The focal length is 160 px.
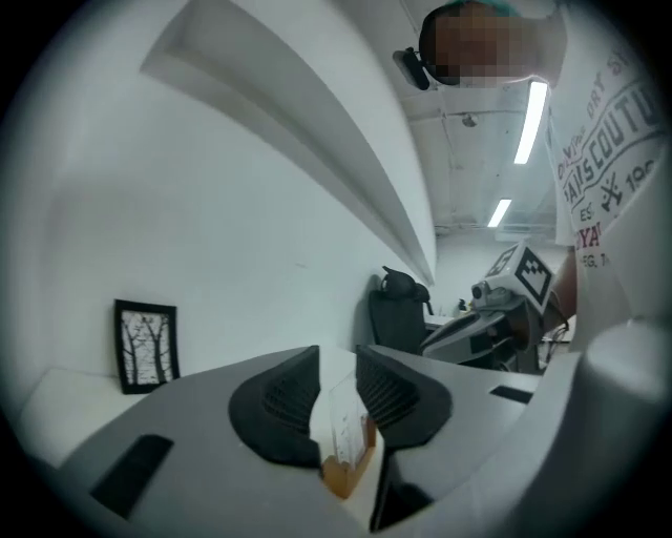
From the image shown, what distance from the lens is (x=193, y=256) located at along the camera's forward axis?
23.3 cm

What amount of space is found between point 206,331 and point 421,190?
2112 millimetres

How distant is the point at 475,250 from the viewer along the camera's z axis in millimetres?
3469

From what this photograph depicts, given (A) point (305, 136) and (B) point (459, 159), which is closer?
(A) point (305, 136)

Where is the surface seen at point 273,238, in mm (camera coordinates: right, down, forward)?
(-158, -75, 376)

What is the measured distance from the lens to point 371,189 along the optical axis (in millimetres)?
708

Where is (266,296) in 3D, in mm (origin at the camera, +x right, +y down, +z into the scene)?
(-171, 69, 362)

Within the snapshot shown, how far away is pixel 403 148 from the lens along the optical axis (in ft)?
3.078

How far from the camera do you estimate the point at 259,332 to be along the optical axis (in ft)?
1.130

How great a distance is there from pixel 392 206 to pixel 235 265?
31.93 inches

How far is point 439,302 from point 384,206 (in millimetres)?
4014

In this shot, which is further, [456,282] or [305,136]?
[456,282]

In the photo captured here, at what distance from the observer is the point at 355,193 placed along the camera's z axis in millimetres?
691

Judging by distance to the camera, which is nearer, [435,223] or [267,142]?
[267,142]

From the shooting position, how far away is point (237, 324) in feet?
0.992

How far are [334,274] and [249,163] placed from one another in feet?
1.414

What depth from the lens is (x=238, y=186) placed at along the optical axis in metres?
0.292

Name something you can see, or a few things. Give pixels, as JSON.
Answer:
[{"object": "holder", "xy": [347, 436]}]
